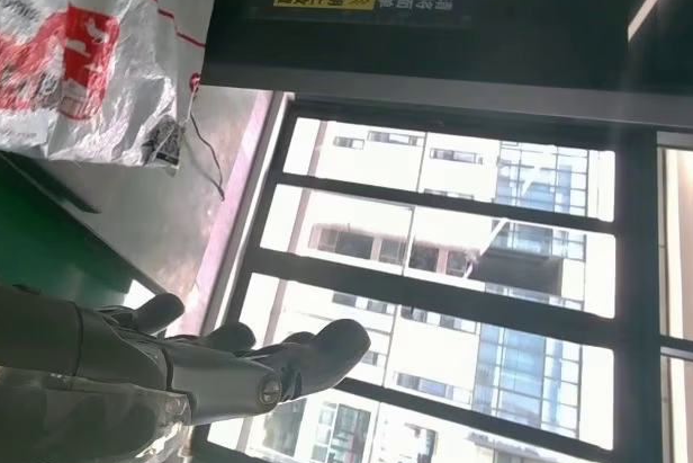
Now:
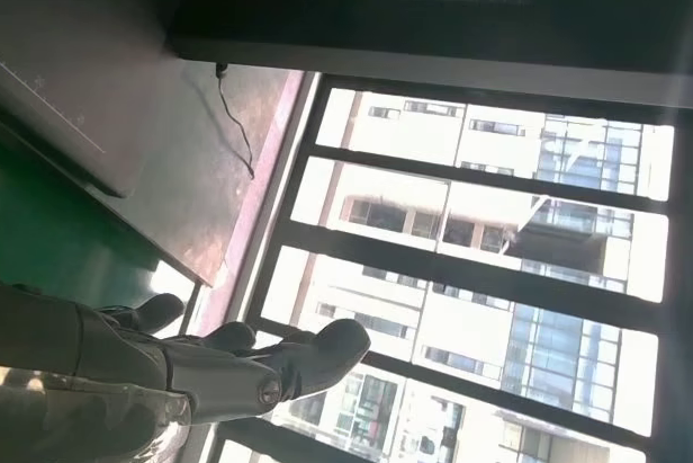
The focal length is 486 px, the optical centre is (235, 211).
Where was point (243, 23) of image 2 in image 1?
[213, 46]
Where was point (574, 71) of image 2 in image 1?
[515, 88]
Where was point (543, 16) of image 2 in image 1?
[486, 39]
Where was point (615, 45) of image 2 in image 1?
[549, 65]
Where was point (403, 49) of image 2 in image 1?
[362, 69]
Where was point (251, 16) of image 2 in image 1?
[221, 40]
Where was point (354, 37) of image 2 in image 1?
[318, 59]
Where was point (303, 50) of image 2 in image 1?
[272, 70]
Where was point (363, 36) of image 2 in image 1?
[326, 58]
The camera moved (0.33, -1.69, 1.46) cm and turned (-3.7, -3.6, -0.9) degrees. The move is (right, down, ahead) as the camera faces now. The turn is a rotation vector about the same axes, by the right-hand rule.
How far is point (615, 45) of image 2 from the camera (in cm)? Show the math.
Same point in image 1: (549, 65)
Lens distortion: small
Corrected for the turn = (549, 65) rotated by (3.7, 3.6, 0.9) degrees = (605, 28)
Shift in y = 28 - 45 = -17 px
Pixels from centre = 28 - 211 = -183 px
Depth = (focal length * move down - pixels from centre * move ahead) / shift = (486 * (-1.69) - (-183) * 1.46) / (-17) = (-821.34 - (-267.18)) / (-17) = -554.16 / (-17) = 32.6 cm
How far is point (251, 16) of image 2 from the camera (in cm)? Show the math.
Same point in image 1: (221, 40)
Lens distortion: small
Corrected for the turn = (221, 40) rotated by (3.7, 3.6, 0.9) degrees = (255, 4)
Shift in y = 4 - 16 = -12 px
Pixels from centre = 4 - 211 = -207 px
Depth = (focal length * move down - pixels from centre * move ahead) / shift = (486 * (-1.69) - (-207) * 1.46) / (-12) = (-821.34 - (-302.22)) / (-12) = -519.12 / (-12) = 43.3 cm
